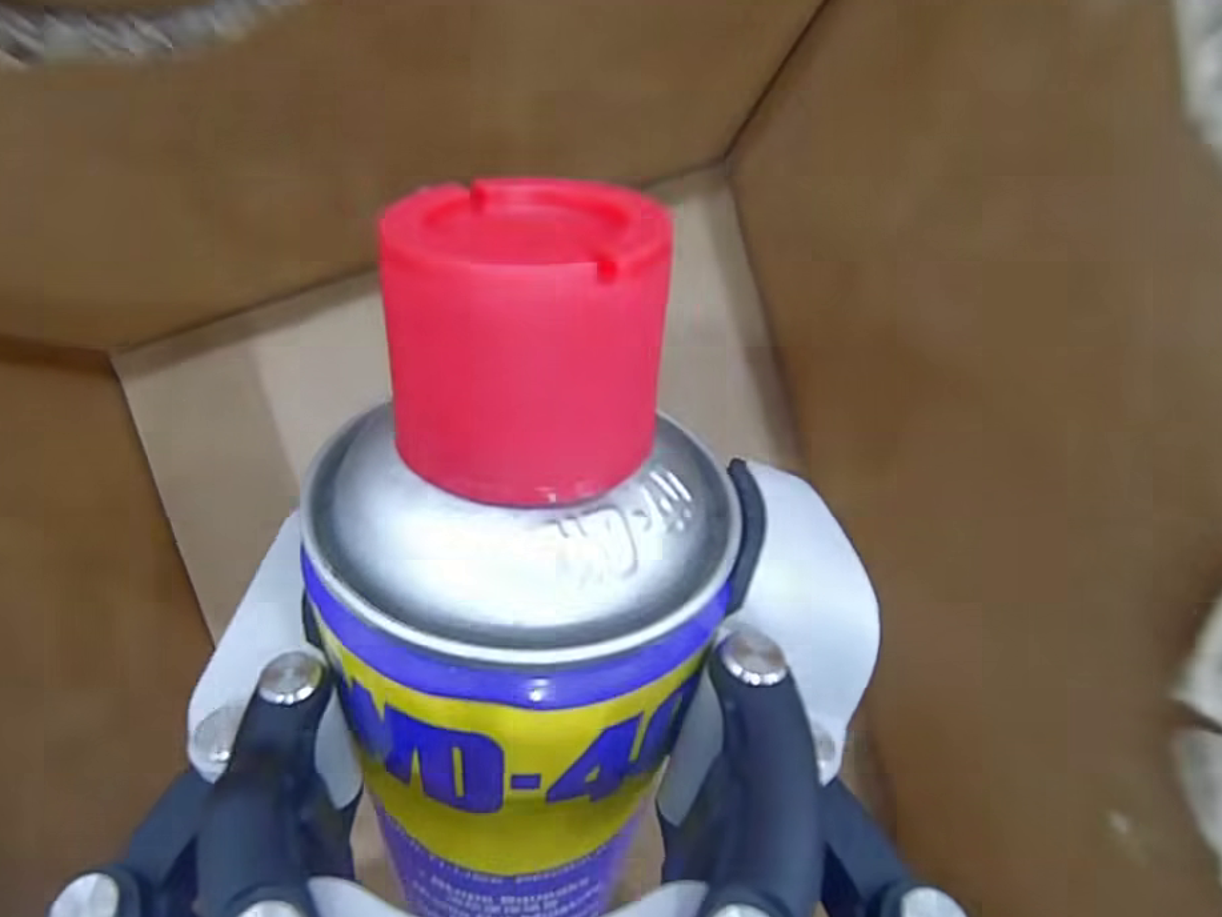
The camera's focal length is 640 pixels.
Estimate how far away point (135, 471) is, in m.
0.21
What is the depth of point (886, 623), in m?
0.19
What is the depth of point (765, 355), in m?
0.21
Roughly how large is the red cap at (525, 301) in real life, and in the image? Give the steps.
Real size: about 3.9 cm
Edge pixels: (525, 179), (525, 504)
Size in pixels = 504 - 179 = 325 px
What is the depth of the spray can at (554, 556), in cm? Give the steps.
Real size: about 5.4 cm
Edge pixels: (303, 556), (734, 556)
Size in pixels = 734 - 303 = 431 px
Depth = focal length * real size / size in pixels = 640 * 5.4 / 431 = 8.0 cm
